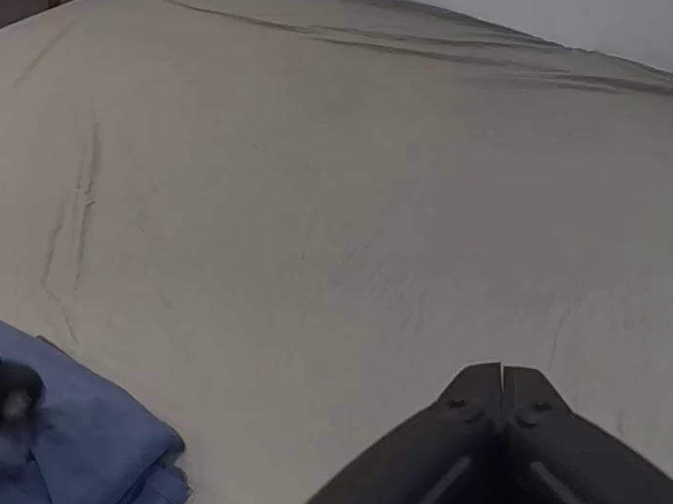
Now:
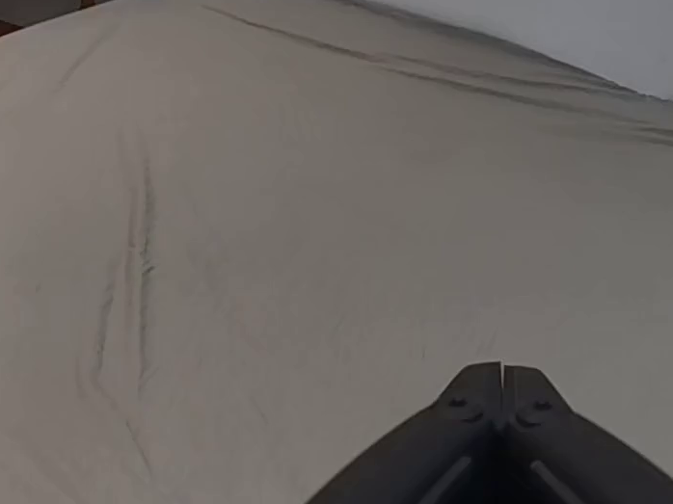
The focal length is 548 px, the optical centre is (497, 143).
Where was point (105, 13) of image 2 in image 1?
[66, 12]
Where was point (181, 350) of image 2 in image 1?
[112, 258]
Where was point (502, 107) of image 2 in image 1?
[420, 64]
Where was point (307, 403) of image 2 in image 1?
[203, 292]
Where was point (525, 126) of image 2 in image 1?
[439, 79]
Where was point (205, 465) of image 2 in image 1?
[119, 337]
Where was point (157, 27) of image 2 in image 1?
[113, 19]
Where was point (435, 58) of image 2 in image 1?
[363, 26]
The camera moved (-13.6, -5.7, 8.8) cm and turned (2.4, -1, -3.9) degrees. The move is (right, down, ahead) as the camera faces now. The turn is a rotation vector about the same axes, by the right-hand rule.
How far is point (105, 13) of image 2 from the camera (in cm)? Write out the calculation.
Match in image 1: (66, 12)
Lens distortion: too large to triangulate
Estimated depth ≈ 92.3 cm
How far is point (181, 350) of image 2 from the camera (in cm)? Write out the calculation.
Match in image 1: (112, 258)
Lens distortion: too large to triangulate
Estimated depth ≈ 37.4 cm
